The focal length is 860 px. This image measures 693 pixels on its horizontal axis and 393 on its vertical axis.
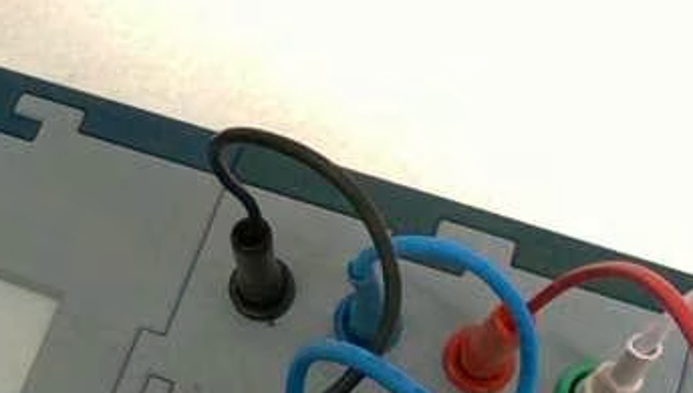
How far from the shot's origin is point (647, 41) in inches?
12.28

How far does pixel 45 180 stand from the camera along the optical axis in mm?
189

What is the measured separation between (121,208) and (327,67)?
0.439ft

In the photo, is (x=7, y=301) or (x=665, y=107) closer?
(x=7, y=301)

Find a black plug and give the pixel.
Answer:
(260, 283)

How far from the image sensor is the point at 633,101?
0.993ft

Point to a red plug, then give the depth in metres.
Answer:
[488,349], 0.166 metres

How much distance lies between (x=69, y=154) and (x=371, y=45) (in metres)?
0.143

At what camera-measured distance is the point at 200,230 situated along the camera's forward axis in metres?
0.185

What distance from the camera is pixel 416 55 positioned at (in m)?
0.308

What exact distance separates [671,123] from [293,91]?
12.5cm

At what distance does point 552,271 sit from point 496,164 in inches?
4.39

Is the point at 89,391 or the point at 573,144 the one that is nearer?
the point at 89,391

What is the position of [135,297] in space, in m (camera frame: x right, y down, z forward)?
(-0.045, 0.022, 0.180)

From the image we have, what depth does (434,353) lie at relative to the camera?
177 millimetres

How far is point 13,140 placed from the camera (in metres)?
0.193

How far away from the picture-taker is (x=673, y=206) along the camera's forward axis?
0.288 m

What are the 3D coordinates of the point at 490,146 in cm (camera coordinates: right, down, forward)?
(4.6, -1.6, 29.5)

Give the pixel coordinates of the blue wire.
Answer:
[464, 254]
